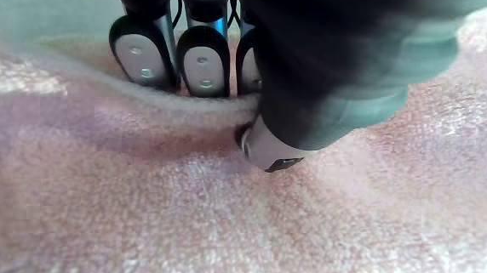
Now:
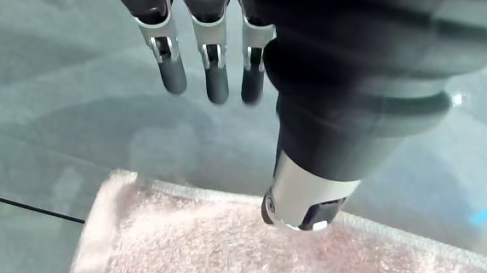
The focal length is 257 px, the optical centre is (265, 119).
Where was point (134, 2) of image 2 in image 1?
on the gripper
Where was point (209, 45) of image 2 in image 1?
moved
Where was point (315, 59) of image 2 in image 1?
on the gripper
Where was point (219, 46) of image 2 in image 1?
moved
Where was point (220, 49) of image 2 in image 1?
moved
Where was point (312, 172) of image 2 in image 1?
on the gripper
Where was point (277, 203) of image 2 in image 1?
moved
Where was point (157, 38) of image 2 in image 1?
moved
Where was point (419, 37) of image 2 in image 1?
on the gripper
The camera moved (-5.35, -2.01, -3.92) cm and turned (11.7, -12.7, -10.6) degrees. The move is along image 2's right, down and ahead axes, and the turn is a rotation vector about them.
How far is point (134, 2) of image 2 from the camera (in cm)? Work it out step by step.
Same point in image 1: it moves with the camera, so can't triangulate
Estimated depth: about 8.9 cm
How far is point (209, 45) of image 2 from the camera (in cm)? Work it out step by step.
Same point in image 1: it moved, so can't triangulate
Estimated depth: about 15.7 cm
